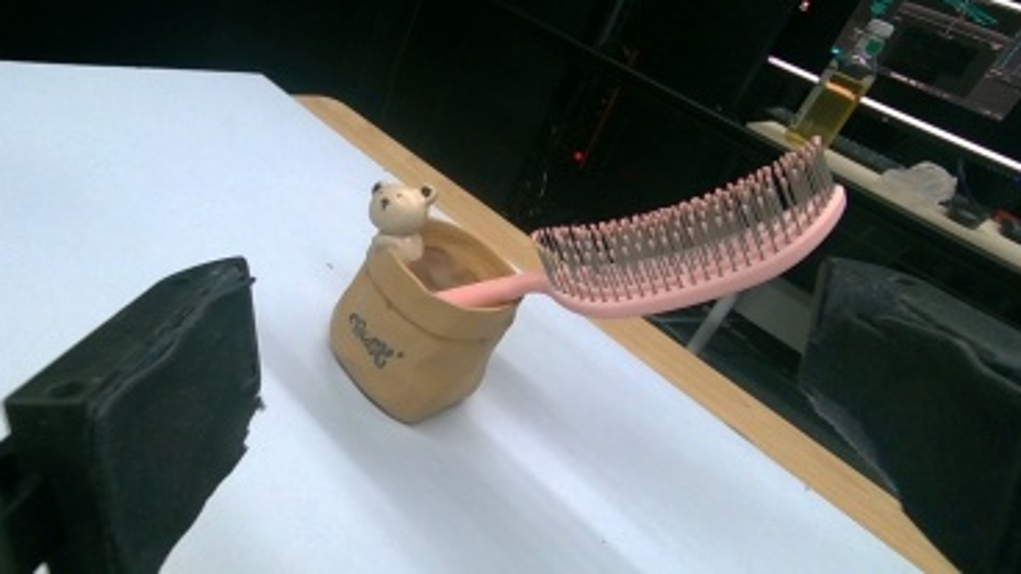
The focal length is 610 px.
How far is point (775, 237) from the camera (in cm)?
21.1
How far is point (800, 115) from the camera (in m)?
1.155
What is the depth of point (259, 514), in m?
0.230
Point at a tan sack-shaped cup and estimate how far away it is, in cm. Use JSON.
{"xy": [425, 331], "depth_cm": 27.0}
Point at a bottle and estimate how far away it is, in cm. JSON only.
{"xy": [839, 81], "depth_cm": 109.3}
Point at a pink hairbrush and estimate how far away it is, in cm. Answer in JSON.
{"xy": [689, 245], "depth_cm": 23.4}
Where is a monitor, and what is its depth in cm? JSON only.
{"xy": [961, 26], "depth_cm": 124.5}
